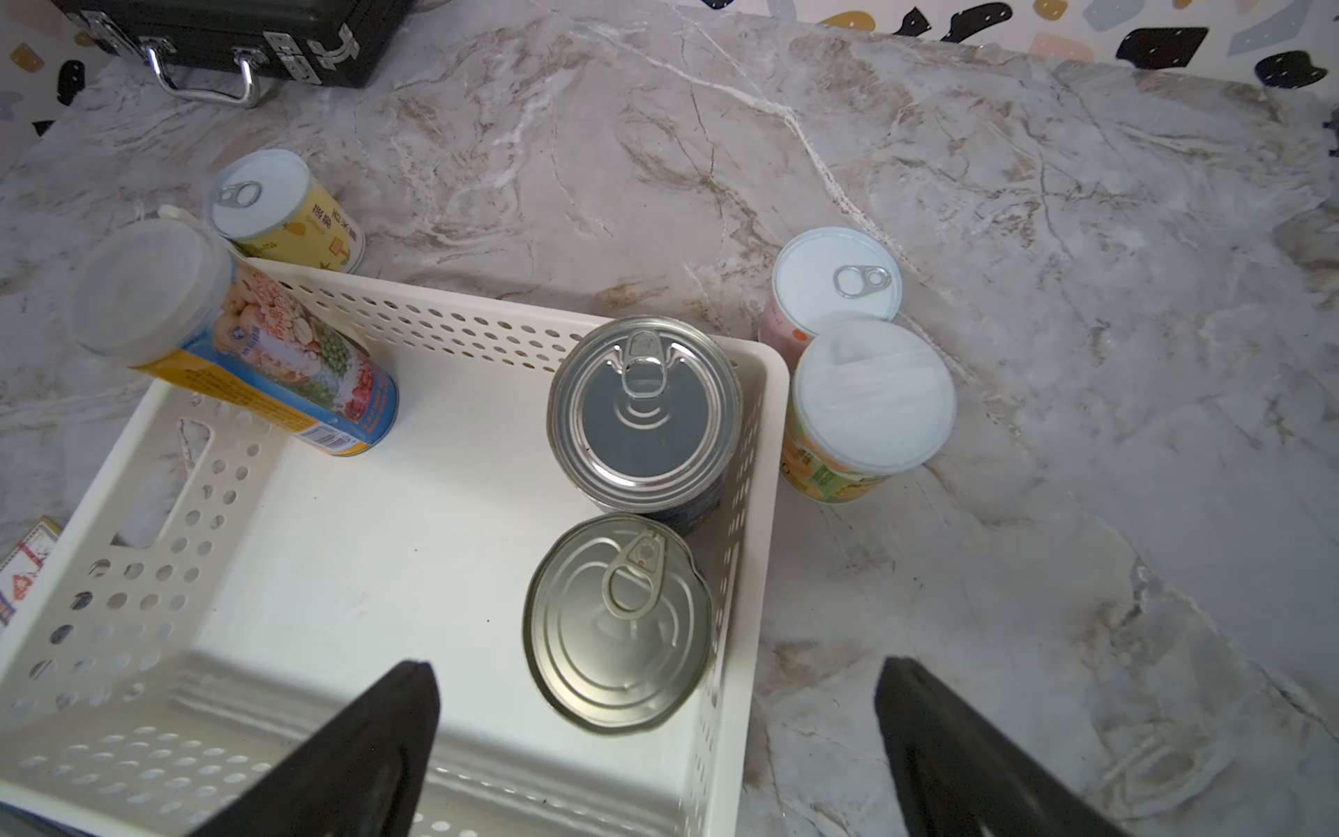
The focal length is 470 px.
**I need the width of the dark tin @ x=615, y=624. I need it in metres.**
about 0.073 m

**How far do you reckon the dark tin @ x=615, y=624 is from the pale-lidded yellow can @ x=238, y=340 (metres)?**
about 0.211 m

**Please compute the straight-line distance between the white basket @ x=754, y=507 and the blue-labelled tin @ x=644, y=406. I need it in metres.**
about 0.067 m

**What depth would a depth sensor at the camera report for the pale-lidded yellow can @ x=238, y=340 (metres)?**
about 0.217 m

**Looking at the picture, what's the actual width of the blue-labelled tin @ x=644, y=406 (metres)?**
about 0.086 m

